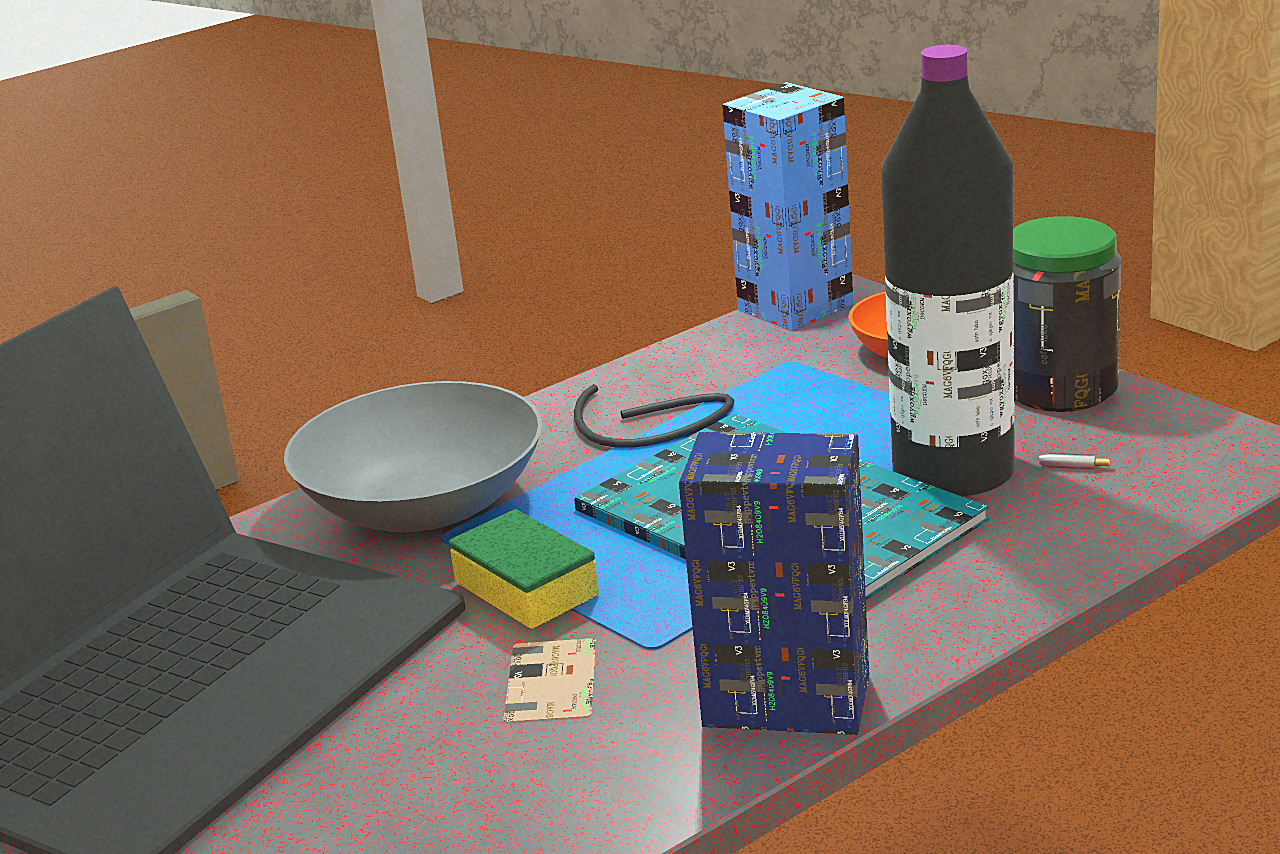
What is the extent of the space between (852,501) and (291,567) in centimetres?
44.9

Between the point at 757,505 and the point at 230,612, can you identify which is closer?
the point at 757,505

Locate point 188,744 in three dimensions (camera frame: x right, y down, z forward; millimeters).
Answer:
(-273, 192, 1161)

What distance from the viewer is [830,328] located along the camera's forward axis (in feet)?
5.40

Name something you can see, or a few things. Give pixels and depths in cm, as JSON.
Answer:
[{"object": "card", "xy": [550, 680], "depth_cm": 120.6}, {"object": "plug", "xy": [1072, 461], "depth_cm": 138.2}]

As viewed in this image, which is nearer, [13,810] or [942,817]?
[13,810]

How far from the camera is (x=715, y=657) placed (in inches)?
44.19

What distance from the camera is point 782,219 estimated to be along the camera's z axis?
5.263 feet

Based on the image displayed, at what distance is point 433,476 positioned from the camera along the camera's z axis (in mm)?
1457

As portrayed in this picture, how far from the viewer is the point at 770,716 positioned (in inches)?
44.63

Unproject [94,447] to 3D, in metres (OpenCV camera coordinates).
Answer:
(-0.373, 0.014, 1.312)

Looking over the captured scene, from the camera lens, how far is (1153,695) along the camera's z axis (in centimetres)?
240.8

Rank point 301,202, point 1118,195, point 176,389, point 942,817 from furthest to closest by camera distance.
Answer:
1. point 301,202
2. point 1118,195
3. point 176,389
4. point 942,817

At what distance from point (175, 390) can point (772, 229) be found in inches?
65.08

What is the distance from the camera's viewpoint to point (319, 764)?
115.1cm

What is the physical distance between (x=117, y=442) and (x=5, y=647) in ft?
0.54

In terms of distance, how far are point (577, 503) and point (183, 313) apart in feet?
5.77

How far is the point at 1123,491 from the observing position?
135.2 cm
